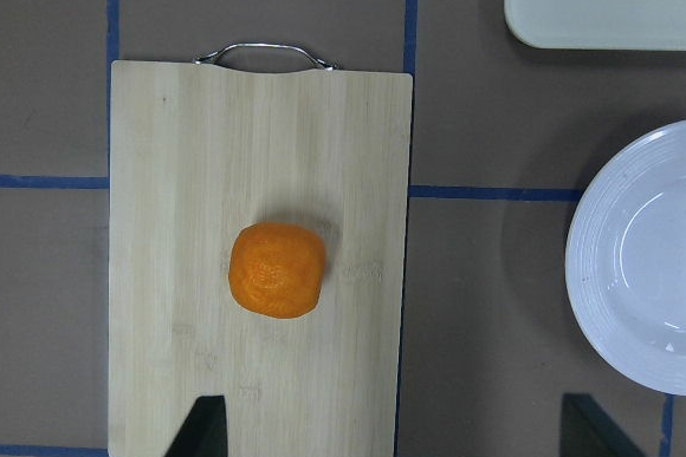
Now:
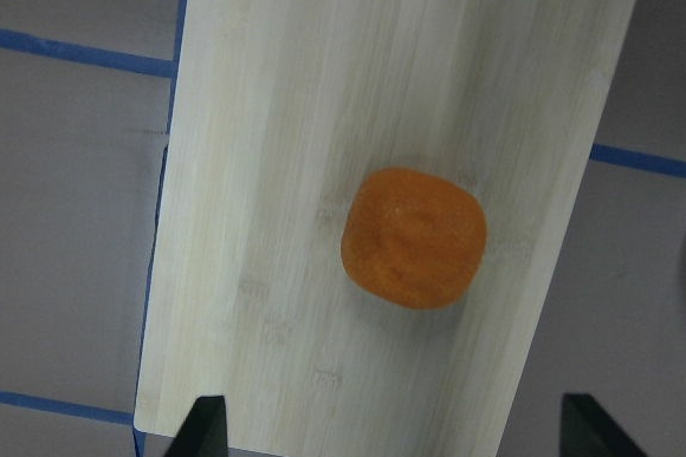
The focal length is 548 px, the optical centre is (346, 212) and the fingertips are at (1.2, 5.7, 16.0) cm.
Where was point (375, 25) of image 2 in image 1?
[238, 130]
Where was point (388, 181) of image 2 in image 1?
[250, 232]
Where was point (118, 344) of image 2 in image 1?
[90, 392]
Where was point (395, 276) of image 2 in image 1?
[259, 294]
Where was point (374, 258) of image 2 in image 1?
[243, 283]
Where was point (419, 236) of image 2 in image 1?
[269, 264]
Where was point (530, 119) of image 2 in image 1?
[358, 176]
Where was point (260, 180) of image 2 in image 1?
[176, 248]
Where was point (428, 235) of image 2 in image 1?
[276, 262]
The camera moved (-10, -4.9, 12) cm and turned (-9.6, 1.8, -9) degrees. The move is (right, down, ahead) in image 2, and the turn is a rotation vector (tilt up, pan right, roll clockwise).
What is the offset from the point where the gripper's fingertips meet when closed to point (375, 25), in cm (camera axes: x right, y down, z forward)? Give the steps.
Match in image 1: (238, 130)
Lens distortion: small
Corrected for the turn = (238, 130) rotated by (9.6, -1.8, 9) degrees = (237, 14)
Parallax in x = 237 - 375 = -138 px
Pixels from centre = 237 - 346 = -109 px
Depth = (focal length * move right - pixels from centre * move ahead) / parallax = (548 * (-10) - (-109) * 12) / (-138) = (-5480 - (-1308)) / (-138) = -4172 / (-138) = 30.2 cm
Right of the camera = (x - centre x) * depth / focal length = (375 - 346) * 30.2 / 548 = 1.6 cm
Down from the camera = (y - centre y) * depth / focal length = (25 - 212) * 30.2 / 548 = -10.3 cm
Offset = (right, down, depth) - fingertips = (1.6, -10.3, 30.2) - (1.2, 5.7, 16.0) = (0.4, -16.0, 14.2) cm
Would closing now pinch that exact spot? no
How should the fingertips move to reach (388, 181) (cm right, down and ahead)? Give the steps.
Match in image 1: (250, 232)
Lens distortion: small
Corrected for the turn = (250, 232) rotated by (9.6, -1.8, 9) degrees = (236, 123)
Parallax in x = 236 - 388 = -152 px
Pixels from centre = 236 - 346 = -110 px
Depth = (focal length * move right - pixels from centre * move ahead) / parallax = (548 * (-10) - (-110) * 12) / (-152) = (-5480 - (-1320)) / (-152) = -4160 / (-152) = 27.4 cm
Right of the camera = (x - centre x) * depth / focal length = (388 - 346) * 27.4 / 548 = 2.1 cm
Down from the camera = (y - centre y) * depth / focal length = (181 - 212) * 27.4 / 548 = -1.6 cm
Offset = (right, down, depth) - fingertips = (2.1, -1.6, 27.4) - (1.2, 5.7, 16.0) = (0.9, -7.3, 11.4) cm
Would closing now pinch that exact spot? no
